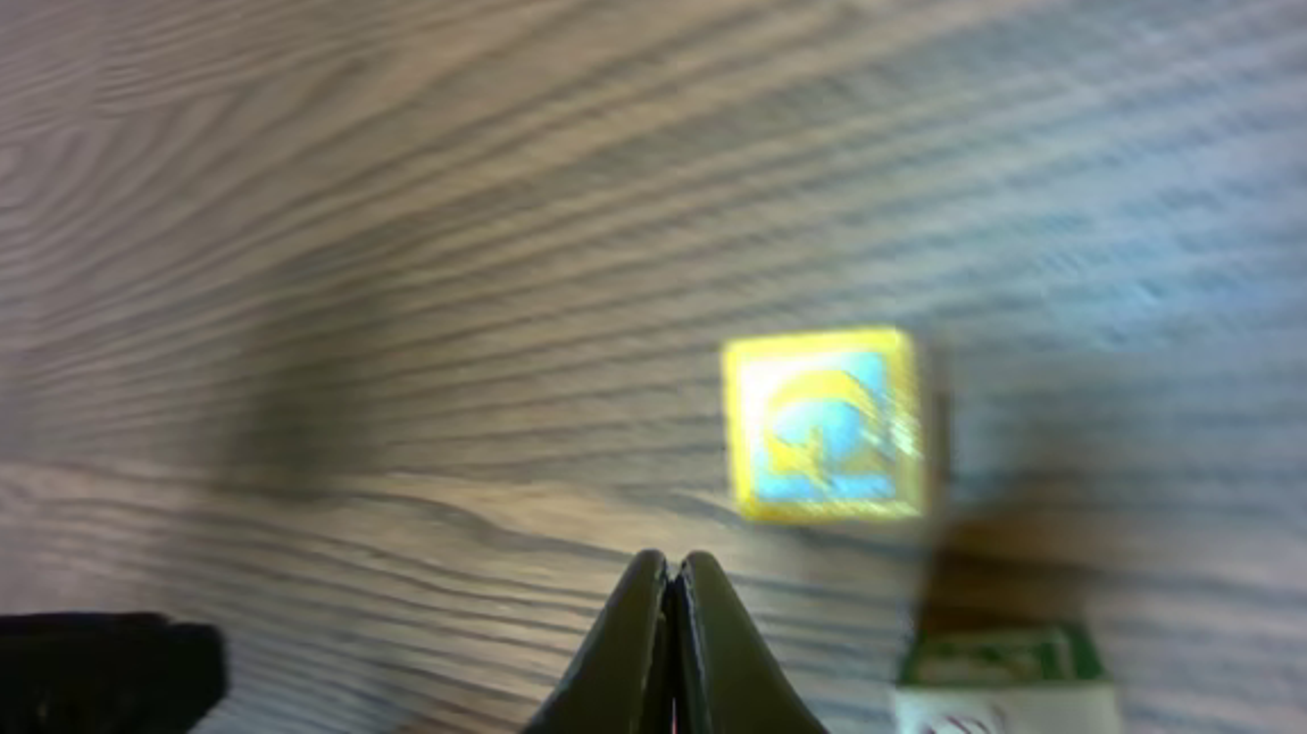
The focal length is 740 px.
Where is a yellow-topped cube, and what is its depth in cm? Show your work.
Position in the image: (826, 439)
Endpoints: (728, 435), (918, 420)
Apparent span = √((918 - 728)² + (435 - 420)²) = 191 px
Real span ≈ 3.0 cm
Depth = focal length × real span / apparent span = 740 × 3.0 / 191 = 11.6 cm
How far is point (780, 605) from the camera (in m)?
0.145
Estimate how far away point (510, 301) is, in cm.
18.0
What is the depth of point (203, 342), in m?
0.227
